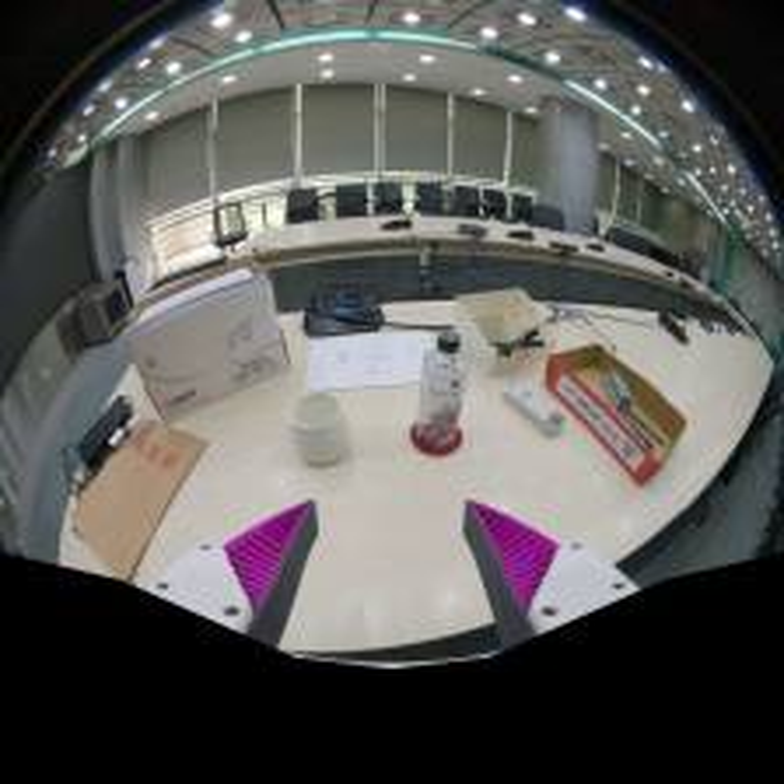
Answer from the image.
**Question:** Would getting the black desk phone to the white cup involve moving it closer to the camera or farther from the camera?
A. farther
B. closer
**Answer:** B

**Question:** Is the white cup over 36 mm across?
A. Yes
B. No
**Answer:** A

**Question:** For a robot that picked up the black desk phone, which way would it carry it to reach the white box at pixel (x=211, y=344), left or right in the frame?
A. right
B. left
**Answer:** B

**Question:** quick depth q: does the white box at pixel (x=211, y=344) need to go farther from the cam or closer to the cam to get to the black desk phone?
A. farther
B. closer
**Answer:** A

